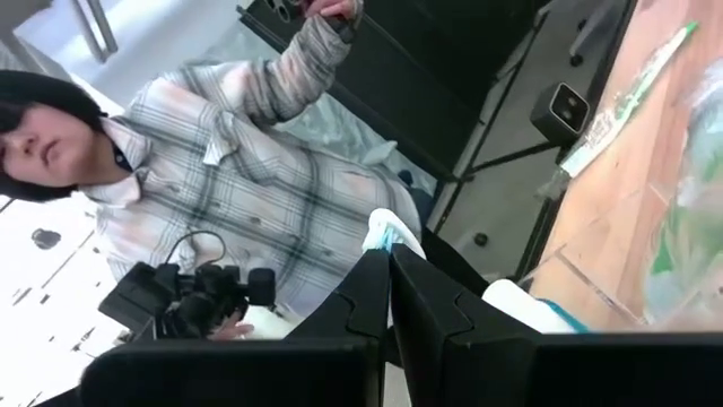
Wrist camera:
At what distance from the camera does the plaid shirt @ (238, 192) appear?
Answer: It's 26.2 inches away.
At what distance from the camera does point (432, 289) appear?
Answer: It's 3.0 inches away.
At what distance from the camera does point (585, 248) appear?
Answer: It's 11.4 inches away.
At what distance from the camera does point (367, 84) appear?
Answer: It's 100.1 inches away.
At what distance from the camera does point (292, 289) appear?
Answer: It's 27.5 inches away.
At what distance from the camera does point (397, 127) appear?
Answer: It's 100.6 inches away.
